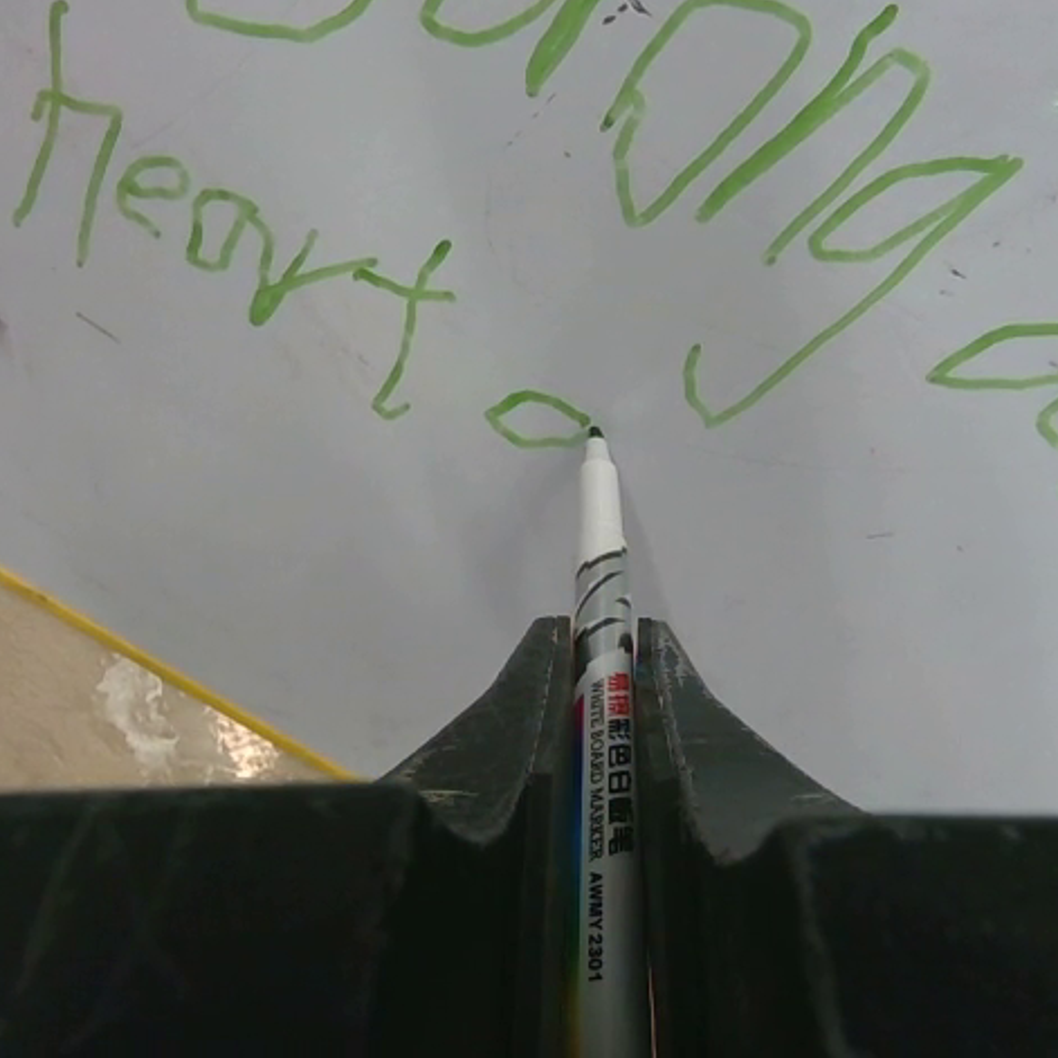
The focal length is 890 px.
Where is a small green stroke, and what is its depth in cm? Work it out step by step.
Location: (515, 400)
Edges: (488, 420), (589, 420)
Size in the image = 589 - 488 = 101 px
Physical size ~ 2.1 cm
Depth = focal length * physical size / size in the image = 890 * 2.1 / 101 = 18.5 cm
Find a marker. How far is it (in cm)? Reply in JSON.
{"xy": [614, 1023], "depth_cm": 9.3}
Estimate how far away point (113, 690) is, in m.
0.27
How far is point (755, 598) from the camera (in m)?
0.19
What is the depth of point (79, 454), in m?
0.22
